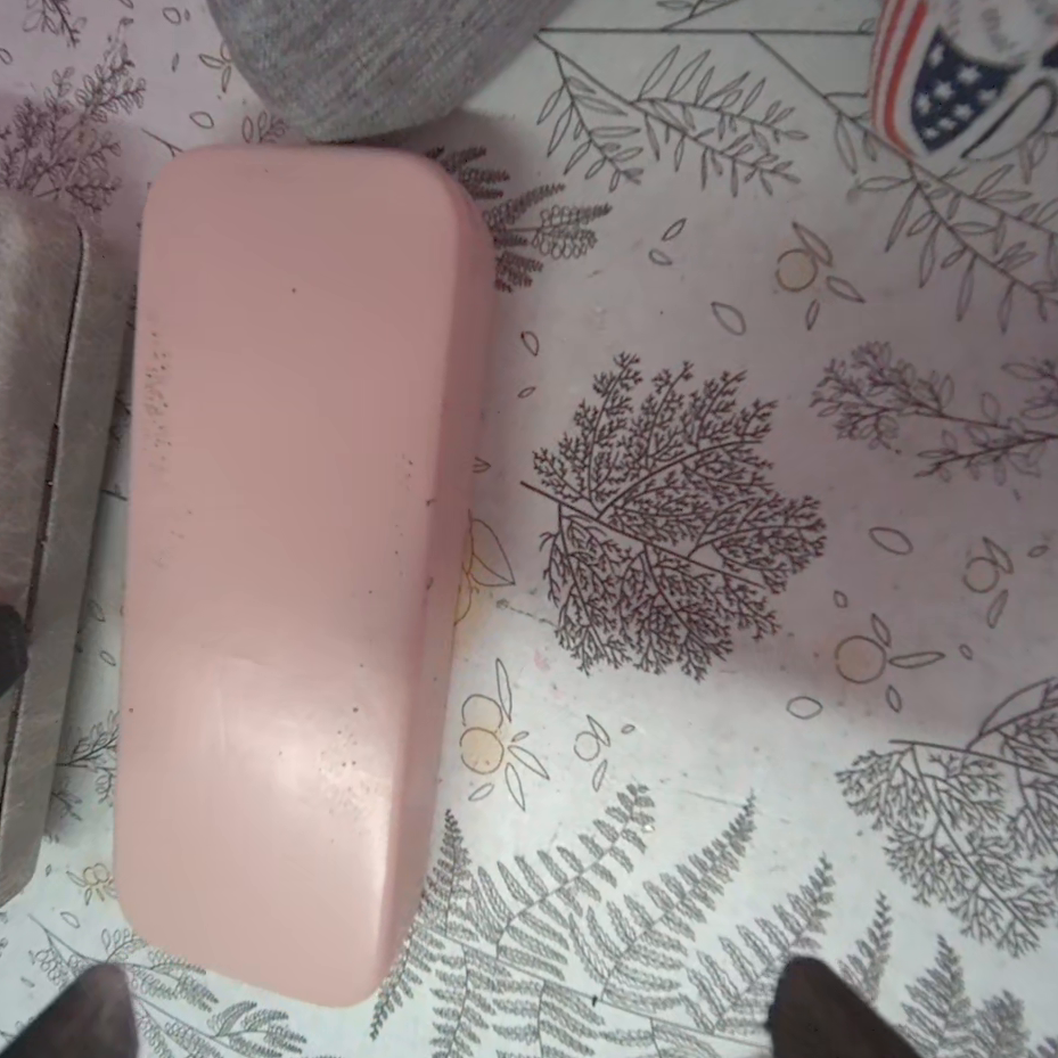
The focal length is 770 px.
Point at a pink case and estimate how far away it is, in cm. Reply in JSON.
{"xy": [313, 297], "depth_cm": 14.7}
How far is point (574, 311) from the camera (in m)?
0.166
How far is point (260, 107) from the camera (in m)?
0.180
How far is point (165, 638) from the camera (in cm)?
16.4
